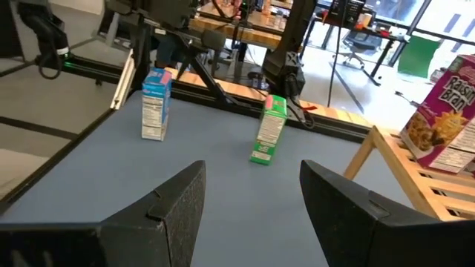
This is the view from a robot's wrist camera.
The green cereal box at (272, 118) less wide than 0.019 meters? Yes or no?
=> No
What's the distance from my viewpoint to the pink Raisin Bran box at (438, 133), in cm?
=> Approximately 27.3 centimeters.
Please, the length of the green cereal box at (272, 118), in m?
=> I'd say 0.136 meters.
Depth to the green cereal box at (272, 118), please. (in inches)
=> Approximately 16.8 inches.
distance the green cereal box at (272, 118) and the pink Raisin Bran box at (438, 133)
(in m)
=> Roughly 0.228 meters.
